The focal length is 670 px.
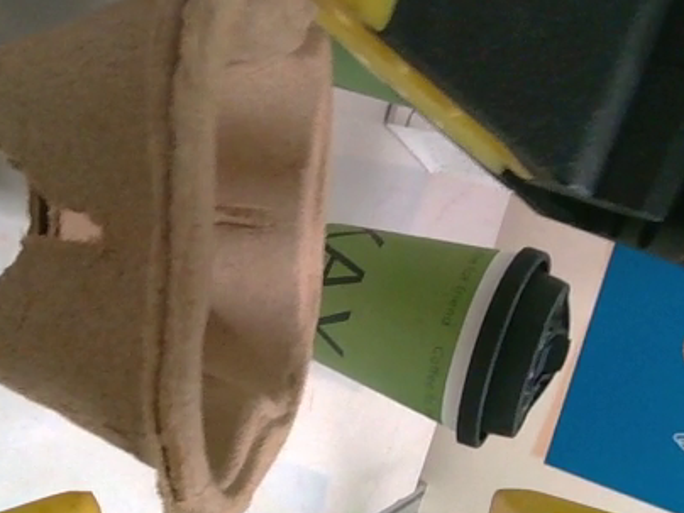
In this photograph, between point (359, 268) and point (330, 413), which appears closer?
point (359, 268)

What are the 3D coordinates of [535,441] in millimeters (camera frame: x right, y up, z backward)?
(237, -228, -834)

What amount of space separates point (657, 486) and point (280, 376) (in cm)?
78.9

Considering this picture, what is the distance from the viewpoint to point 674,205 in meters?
0.097

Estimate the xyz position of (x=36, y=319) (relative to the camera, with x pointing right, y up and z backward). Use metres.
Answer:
(-0.048, -0.010, -0.100)

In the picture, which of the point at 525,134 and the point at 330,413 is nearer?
the point at 525,134

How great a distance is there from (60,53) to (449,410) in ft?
0.695

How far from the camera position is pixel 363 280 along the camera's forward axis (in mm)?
286

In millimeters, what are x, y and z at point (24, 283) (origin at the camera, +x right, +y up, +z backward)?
(-51, -4, -103)

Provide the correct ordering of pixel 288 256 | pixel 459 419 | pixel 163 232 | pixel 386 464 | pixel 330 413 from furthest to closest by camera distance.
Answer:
pixel 386 464 → pixel 330 413 → pixel 459 419 → pixel 288 256 → pixel 163 232

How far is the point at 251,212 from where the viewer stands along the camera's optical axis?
142mm

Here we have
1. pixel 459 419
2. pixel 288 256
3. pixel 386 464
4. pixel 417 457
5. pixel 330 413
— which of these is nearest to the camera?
pixel 288 256

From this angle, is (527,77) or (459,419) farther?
(459,419)

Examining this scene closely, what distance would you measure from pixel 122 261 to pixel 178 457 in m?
0.028

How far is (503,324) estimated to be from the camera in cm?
25.5

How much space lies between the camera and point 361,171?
376 millimetres

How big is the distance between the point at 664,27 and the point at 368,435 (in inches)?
19.19

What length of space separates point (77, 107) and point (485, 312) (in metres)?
0.195

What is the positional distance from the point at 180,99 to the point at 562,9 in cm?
4.8

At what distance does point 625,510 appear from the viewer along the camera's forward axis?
2.601 ft

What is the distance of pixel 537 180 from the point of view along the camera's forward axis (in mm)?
96

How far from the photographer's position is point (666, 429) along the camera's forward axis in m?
0.795

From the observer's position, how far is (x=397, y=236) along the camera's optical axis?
30.5cm
